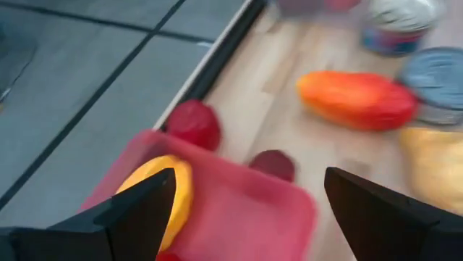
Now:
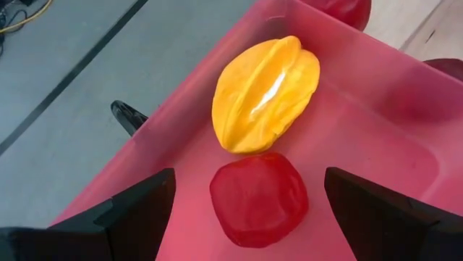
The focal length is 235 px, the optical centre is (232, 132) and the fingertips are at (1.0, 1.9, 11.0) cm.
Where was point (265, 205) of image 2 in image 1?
out of view
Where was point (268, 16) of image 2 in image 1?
[149, 143]
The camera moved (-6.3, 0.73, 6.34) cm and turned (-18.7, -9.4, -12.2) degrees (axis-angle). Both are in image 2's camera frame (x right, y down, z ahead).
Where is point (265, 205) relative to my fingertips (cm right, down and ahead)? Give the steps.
Same point in image 1: out of view, so can't triangulate
Depth by eye ≈ 13.7 cm
Right of the camera = (x - centre x) × depth / focal length = (265 - 232) × 13.7 / 235 = 1.9 cm
Down from the camera = (y - centre y) × depth / focal length = (205 - 132) × 13.7 / 235 = 4.3 cm
Offset = (right, down, depth) - fingertips = (1.9, 4.3, 13.7) - (1.0, 1.9, 11.0) = (0.9, 2.4, 2.7) cm
Between the fingers? no
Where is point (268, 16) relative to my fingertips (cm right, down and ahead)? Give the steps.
Same point in image 1: (149, 143)
Lens distortion: small
Without the rotation = (149, 143) rotated by (18.7, 9.4, 12.2) degrees = (195, 52)
Parallax in x = 195 - 268 = -73 px
Pixels from centre = 195 - 232 = -37 px
Depth = (focal length × move right - pixels from centre × move ahead) / parallax = (235 × (-6.3) - (-37) × 6.34) / (-73) = (-1480.5 - (-234.58)) / (-73) = -1245.92 / (-73) = 17.1 cm
Right of the camera = (x - centre x) × depth / focal length = (268 - 232) × 17.1 / 235 = 2.6 cm
Down from the camera = (y - centre y) × depth / focal length = (16 - 132) × 17.1 / 235 = -8.4 cm
Offset = (right, down, depth) - fingertips = (2.6, -8.4, 17.1) - (1.0, 1.9, 11.0) = (1.6, -10.3, 6.1) cm
Between the fingers? no
